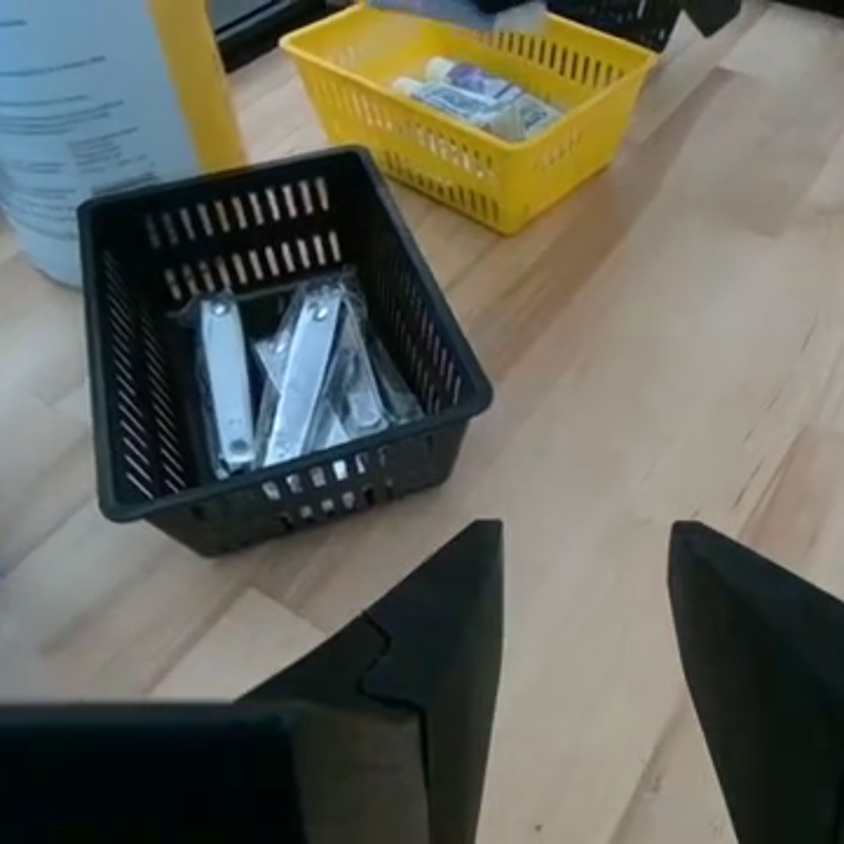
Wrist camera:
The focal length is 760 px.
Would the gripper have to move left or right to meet the black bin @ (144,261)? -> Left.
How far forward is the black bin, measured from the fingertips along where the gripper points, in cm? -> 21.0 cm.
To aim straight at the black bin, how far up or down in the tool frame should the gripper travel, in cm? -> Up: 1.5 cm.
